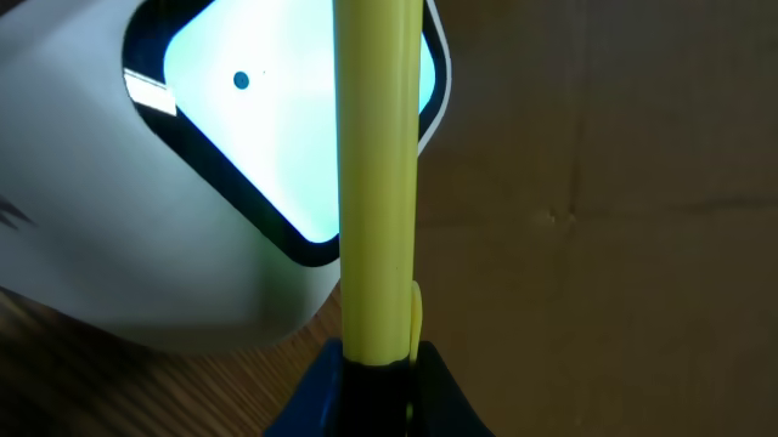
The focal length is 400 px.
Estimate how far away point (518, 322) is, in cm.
25.5
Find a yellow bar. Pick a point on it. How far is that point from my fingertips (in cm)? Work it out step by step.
Where the fingertips would meet: at (384, 361), depth ≈ 9.5 cm
Yellow bar: at (377, 23), depth ≈ 5.5 cm
Forward = object depth - fingertip depth = 5.5 - 9.5 = -4.0 cm
Right of the fingertips ≈ -0.1 cm
Down from the fingertips ≈ -6.2 cm
Total distance = √(forward² + right² + down²) = √((-4.0)² + (-0.1)² + (-6.2)²) = 7.4 cm
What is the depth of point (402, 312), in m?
0.073
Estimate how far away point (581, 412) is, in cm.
28.5
